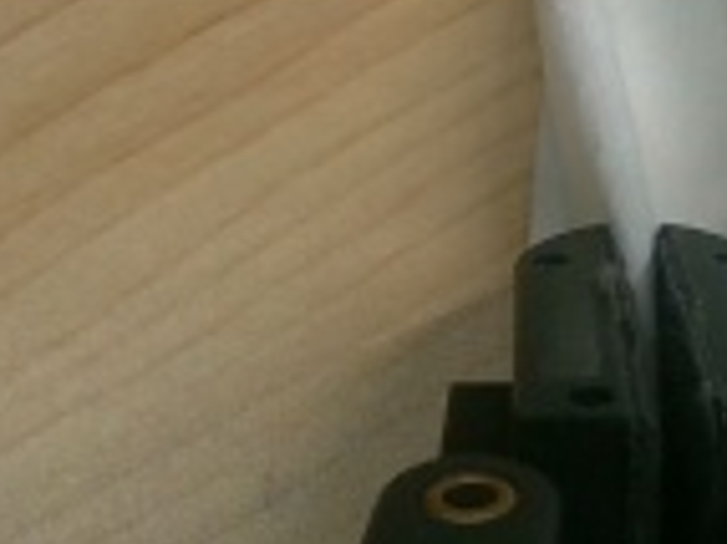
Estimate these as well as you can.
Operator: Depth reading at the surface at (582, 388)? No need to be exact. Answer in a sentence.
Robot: Seen from the camera, the surface at (582, 388) lies at a depth of 8 centimeters.
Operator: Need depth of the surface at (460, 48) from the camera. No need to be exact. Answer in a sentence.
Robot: The range from the camera to the surface at (460, 48) is 14 centimeters.
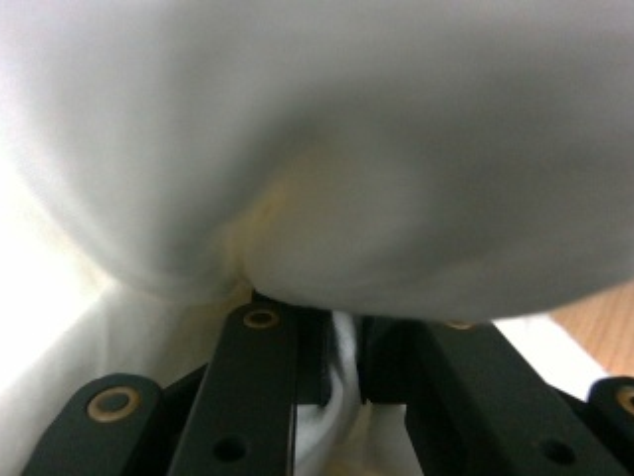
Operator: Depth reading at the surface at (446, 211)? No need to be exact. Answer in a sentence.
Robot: Seen from the camera, the surface at (446, 211) lies at a depth of 10 centimeters.
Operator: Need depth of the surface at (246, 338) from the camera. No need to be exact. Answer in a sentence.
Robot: The range from the camera to the surface at (246, 338) is 7 centimeters.
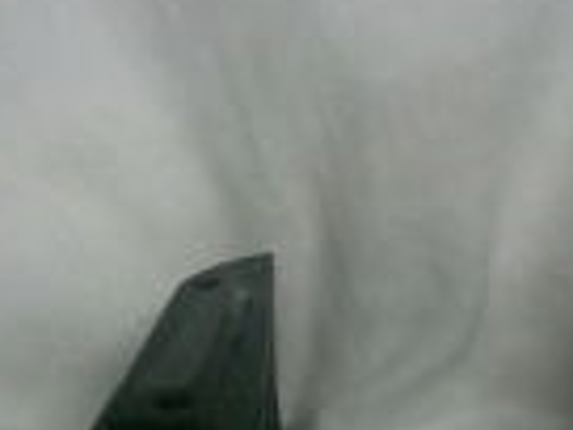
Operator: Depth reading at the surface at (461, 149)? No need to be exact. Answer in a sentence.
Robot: Seen from the camera, the surface at (461, 149) lies at a depth of 15 centimeters.
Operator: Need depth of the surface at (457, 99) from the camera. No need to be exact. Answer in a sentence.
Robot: The range from the camera to the surface at (457, 99) is 15 centimeters.
